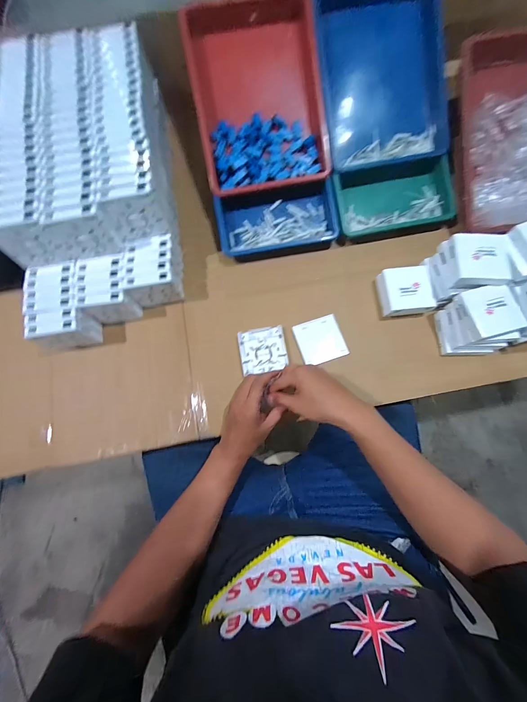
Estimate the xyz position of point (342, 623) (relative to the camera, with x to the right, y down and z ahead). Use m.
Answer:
(0.067, 0.230, 0.237)

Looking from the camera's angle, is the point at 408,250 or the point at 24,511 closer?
the point at 408,250

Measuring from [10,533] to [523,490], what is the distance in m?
2.116

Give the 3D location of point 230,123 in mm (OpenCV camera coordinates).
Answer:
(-65, -451, 556)

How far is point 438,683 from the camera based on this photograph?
196mm

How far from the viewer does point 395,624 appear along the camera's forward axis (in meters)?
0.233

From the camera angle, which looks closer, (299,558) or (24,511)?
(299,558)

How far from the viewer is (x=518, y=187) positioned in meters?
0.571

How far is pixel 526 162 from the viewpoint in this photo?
0.557m

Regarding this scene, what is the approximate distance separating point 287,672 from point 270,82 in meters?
0.839

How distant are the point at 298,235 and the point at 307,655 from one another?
2.007 ft

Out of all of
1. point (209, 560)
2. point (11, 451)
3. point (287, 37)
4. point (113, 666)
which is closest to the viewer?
point (113, 666)

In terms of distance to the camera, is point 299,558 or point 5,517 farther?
point 5,517

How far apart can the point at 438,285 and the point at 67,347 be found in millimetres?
721

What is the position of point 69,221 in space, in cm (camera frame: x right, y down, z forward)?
(-30.2, -20.2, 43.9)

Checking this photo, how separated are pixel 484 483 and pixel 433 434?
0.905 feet

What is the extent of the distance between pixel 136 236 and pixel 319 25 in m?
0.504

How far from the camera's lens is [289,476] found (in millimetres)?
465

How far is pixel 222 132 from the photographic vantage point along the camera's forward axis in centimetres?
55.2

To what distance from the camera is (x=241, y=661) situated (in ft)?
0.748

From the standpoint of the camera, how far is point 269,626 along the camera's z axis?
24.9cm

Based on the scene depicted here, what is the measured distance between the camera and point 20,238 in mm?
449

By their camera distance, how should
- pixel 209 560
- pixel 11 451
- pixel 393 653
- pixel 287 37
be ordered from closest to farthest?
1. pixel 393 653
2. pixel 209 560
3. pixel 287 37
4. pixel 11 451
